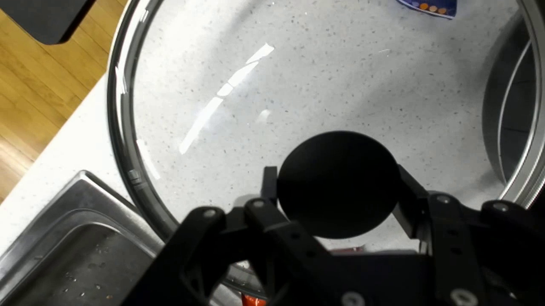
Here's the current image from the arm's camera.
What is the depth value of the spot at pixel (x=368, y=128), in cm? Estimated at 30.3 centimeters.
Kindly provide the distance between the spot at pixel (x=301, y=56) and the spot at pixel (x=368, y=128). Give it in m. Somewhere around 0.096 meters.
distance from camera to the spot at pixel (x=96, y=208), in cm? The spot at pixel (x=96, y=208) sits about 36.7 centimeters away.
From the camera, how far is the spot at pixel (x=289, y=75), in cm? I'd say 29.0 centimeters.
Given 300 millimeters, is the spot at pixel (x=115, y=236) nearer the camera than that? Nope
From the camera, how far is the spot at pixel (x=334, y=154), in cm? Maybe 14.4 centimeters.
